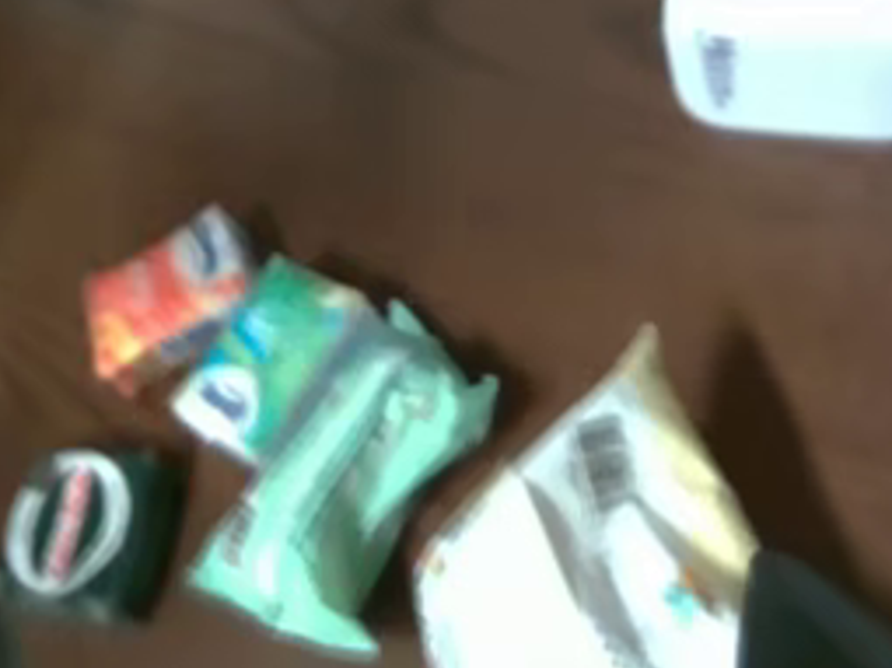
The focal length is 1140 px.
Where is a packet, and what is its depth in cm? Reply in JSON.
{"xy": [393, 421], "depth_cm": 37.9}
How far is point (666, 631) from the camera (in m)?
0.282
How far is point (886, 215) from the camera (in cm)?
38.3
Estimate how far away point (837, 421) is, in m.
0.354
